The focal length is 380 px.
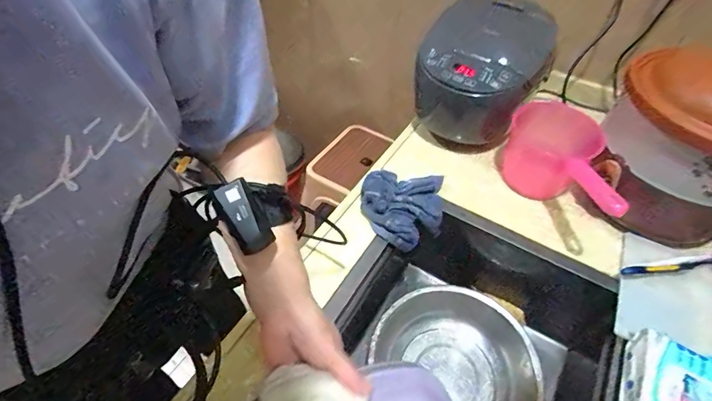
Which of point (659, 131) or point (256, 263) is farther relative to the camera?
point (659, 131)

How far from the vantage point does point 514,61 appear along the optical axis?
29.46 inches

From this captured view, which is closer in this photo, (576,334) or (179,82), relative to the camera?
(179,82)

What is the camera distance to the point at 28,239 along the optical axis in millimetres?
224

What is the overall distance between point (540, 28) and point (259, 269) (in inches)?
25.76

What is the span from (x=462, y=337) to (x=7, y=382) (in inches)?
25.55

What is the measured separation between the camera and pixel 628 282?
58.0cm

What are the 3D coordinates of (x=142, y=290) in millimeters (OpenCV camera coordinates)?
(-215, 91, 391)

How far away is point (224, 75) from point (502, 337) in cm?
63.2

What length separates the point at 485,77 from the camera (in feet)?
2.065

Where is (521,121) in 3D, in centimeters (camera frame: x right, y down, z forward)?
(30.7, -14.5, 70.2)

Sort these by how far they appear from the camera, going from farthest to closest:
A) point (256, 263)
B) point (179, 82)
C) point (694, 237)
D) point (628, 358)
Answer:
point (694, 237) > point (628, 358) > point (256, 263) > point (179, 82)

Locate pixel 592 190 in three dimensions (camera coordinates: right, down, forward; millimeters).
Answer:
(332, -14, 532)

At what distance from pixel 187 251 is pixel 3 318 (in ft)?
0.554

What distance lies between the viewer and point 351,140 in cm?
125.7

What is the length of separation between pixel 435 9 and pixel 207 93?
786 millimetres

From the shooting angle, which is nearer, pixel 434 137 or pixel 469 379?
pixel 469 379

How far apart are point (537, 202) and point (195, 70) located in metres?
0.620

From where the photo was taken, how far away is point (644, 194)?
586 mm

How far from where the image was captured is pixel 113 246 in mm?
282

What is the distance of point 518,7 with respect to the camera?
69.9cm

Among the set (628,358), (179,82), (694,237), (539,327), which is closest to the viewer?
(179,82)

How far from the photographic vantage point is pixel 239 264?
0.404 m
